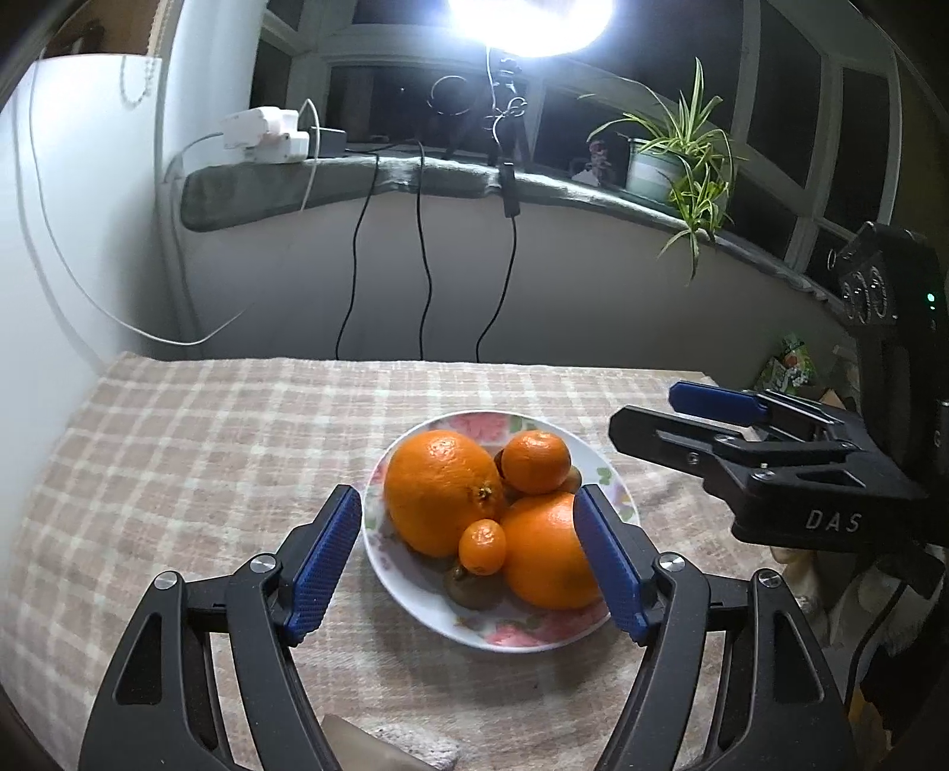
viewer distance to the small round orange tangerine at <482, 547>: 16.3 cm
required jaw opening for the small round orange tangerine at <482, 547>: 2.3 cm
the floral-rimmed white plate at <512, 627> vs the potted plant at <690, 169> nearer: the floral-rimmed white plate
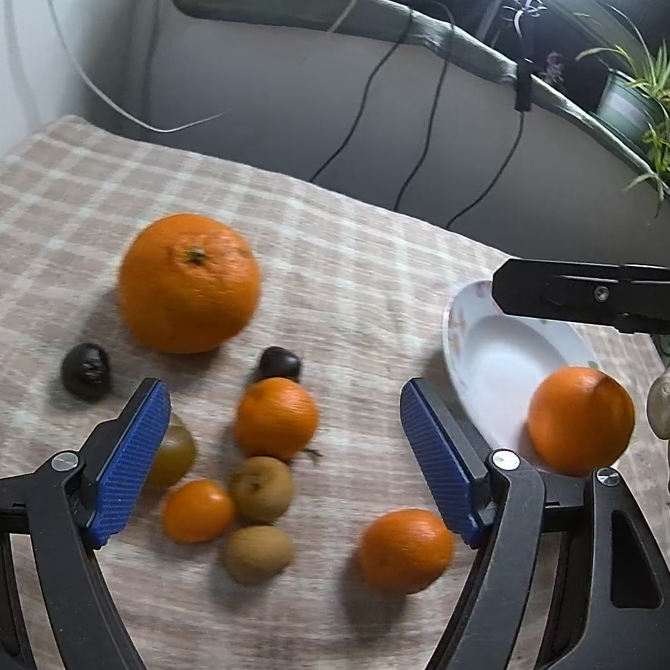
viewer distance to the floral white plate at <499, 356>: 24.8 cm
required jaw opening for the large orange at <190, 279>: 6.9 cm
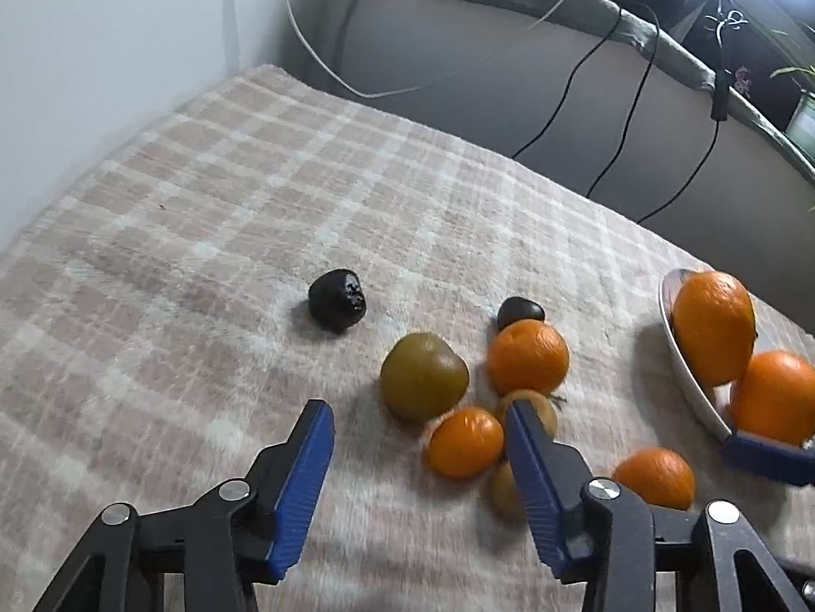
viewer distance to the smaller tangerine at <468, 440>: 14.2 cm
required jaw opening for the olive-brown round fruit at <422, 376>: 3.2 cm
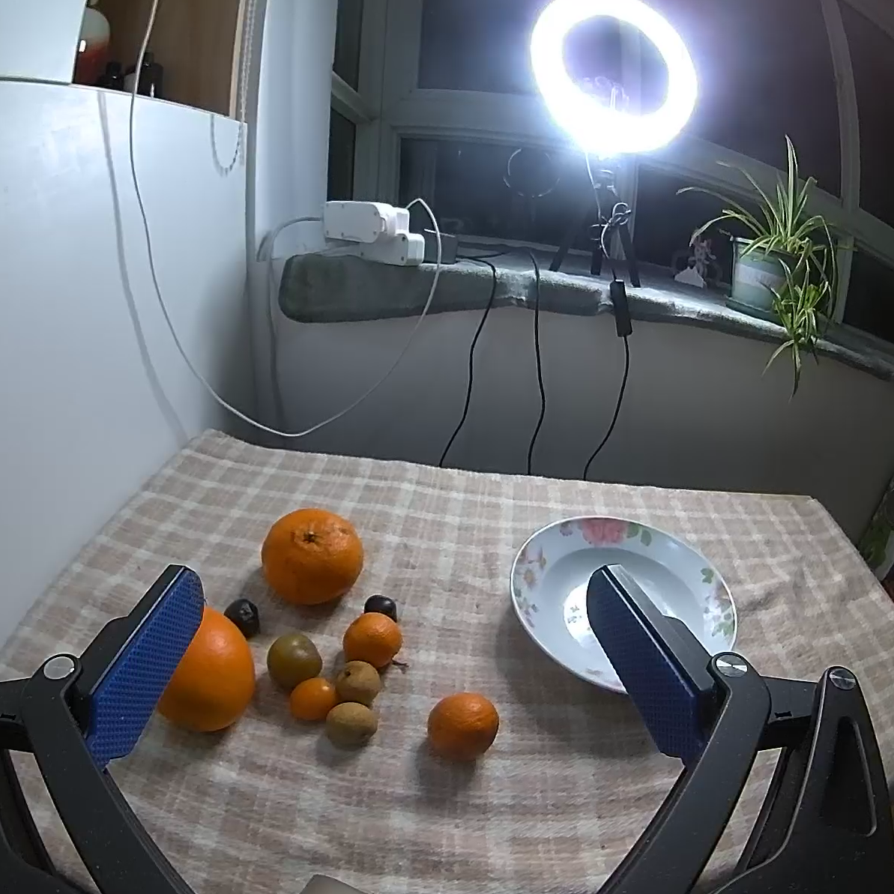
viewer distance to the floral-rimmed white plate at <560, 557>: 33.3 cm
